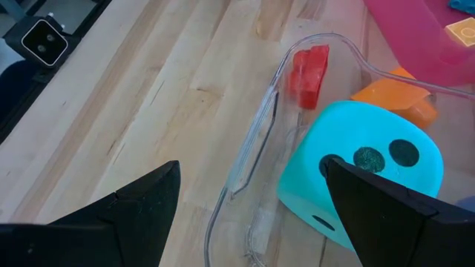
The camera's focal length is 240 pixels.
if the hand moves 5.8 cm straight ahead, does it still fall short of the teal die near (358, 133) no
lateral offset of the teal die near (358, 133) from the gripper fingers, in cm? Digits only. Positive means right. 6.6
